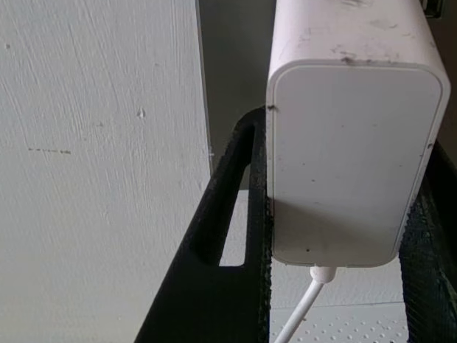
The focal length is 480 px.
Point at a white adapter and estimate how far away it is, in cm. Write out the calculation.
Pixel: (357, 80)
Opposite edges: (267, 104), (445, 109)
Apparent span = sqrt((445 - 267)**2 + (109 - 104)**2) = 178 px
True span ~ 3.1 cm
Distance = focal length * true span / apparent span = 480 * 3.1 / 178 = 8.4 cm
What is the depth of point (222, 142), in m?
0.144
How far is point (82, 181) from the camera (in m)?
0.159
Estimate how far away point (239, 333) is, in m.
0.069
